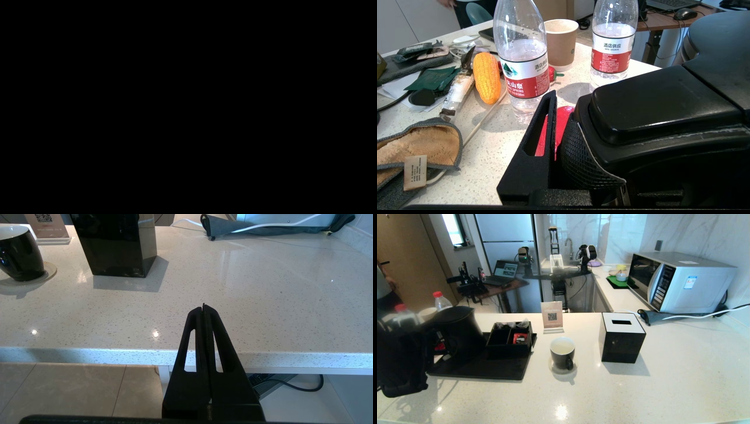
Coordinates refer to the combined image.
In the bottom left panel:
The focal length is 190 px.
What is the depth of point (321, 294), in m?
0.42
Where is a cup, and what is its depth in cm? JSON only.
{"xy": [20, 254], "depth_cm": 38.3}
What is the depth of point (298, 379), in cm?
117.3
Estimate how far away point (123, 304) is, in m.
0.38
